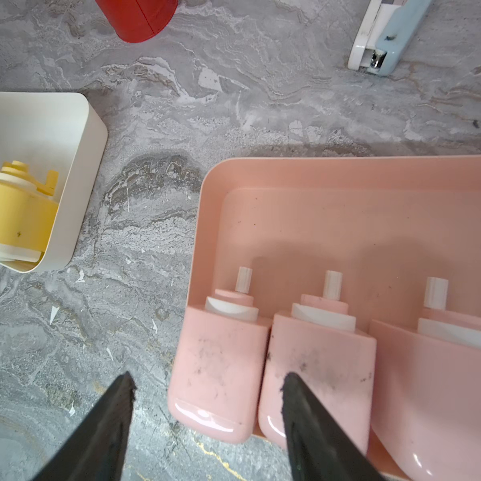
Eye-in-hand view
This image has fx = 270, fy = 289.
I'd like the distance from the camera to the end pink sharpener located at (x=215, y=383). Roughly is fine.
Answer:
15 cm
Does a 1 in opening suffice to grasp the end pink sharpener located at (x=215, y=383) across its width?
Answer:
No
